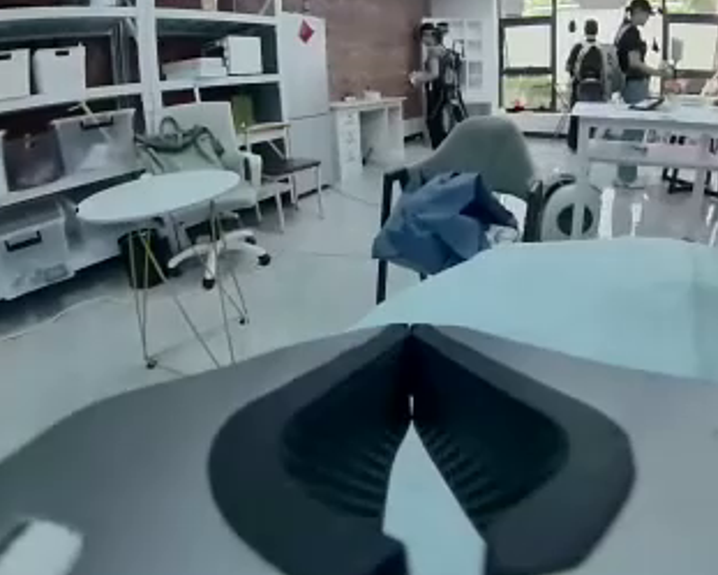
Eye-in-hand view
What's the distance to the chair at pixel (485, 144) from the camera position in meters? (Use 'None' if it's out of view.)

1.11 m

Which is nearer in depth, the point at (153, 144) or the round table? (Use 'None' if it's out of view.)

The round table

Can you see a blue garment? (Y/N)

Y

